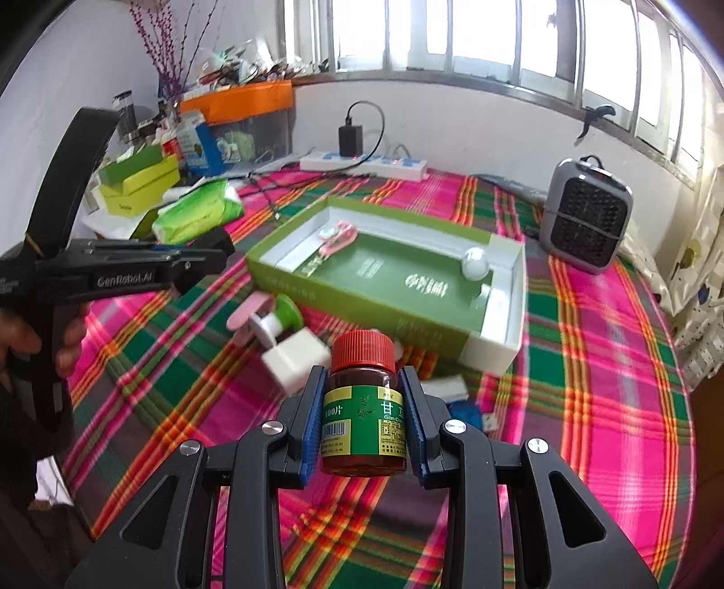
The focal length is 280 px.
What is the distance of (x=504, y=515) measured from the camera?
113 mm

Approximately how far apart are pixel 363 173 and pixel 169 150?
0.566 m

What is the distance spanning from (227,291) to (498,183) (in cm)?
50.8

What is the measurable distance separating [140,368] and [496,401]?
0.977 ft

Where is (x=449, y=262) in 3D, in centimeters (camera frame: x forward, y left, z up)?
(28.1, -9.4, 4.4)

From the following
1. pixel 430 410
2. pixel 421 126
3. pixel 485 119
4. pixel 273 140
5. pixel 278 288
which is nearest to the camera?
pixel 430 410

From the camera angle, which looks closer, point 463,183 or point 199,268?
point 199,268

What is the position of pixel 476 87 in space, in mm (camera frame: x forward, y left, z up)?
(394, -232, 432)

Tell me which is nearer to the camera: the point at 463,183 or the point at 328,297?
the point at 328,297

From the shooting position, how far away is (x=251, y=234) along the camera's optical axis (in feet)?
1.117

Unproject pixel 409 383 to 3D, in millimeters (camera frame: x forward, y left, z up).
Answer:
(101, -18, -30)

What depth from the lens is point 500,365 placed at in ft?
0.590

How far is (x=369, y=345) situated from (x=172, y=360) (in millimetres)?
192

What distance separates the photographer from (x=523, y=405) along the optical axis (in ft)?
0.547

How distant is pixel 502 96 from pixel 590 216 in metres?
0.339

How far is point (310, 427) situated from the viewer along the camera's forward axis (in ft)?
0.265

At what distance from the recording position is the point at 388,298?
0.245 meters

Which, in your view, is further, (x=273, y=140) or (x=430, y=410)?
(x=273, y=140)

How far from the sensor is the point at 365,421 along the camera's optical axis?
0.087 m

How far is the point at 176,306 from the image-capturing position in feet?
0.810

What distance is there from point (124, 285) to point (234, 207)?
0.300m

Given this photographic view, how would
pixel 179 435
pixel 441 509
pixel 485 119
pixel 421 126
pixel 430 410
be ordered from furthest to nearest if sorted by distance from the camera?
1. pixel 421 126
2. pixel 485 119
3. pixel 179 435
4. pixel 441 509
5. pixel 430 410

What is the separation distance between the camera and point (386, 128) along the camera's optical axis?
0.540m
